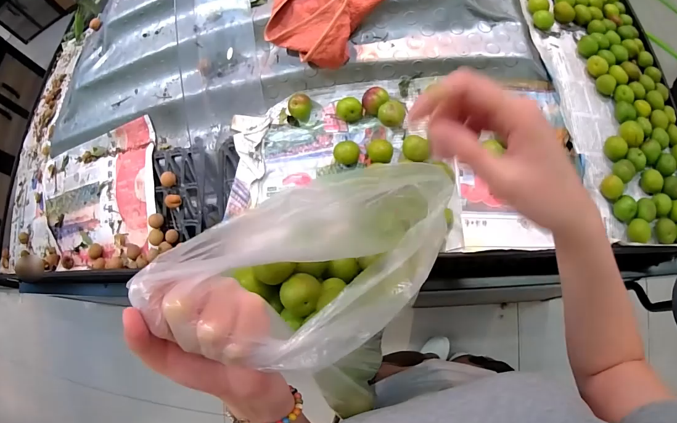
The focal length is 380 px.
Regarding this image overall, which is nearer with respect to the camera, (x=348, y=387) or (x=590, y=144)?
(x=348, y=387)

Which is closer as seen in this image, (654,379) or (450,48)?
(654,379)

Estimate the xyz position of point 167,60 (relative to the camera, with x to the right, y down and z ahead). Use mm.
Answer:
(-315, -279, 605)

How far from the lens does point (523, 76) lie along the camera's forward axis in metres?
0.50

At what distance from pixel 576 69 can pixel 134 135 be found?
789mm

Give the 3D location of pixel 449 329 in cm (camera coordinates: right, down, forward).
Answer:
(42.6, 45.1, 137.1)

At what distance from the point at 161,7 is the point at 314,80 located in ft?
1.16

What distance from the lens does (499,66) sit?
496 mm

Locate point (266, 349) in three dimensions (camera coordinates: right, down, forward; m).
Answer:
(-0.040, 0.073, 0.194)

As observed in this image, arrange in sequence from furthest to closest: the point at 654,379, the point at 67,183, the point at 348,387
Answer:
the point at 67,183 > the point at 348,387 > the point at 654,379

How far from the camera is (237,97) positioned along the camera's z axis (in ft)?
1.90

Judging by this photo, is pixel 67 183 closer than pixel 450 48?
No

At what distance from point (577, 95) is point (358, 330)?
51.5 cm

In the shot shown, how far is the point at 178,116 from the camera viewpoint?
0.62 m

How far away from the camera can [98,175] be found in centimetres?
65.4

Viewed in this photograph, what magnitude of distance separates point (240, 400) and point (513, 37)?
580 millimetres

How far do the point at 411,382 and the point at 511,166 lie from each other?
324mm

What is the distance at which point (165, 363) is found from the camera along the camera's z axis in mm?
190

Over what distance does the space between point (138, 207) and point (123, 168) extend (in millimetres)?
91

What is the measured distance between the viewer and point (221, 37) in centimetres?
56.1

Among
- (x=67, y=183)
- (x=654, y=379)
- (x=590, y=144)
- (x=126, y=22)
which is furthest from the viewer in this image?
(x=67, y=183)

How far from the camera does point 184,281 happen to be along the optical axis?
0.616 feet

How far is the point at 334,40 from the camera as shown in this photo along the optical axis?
493 millimetres
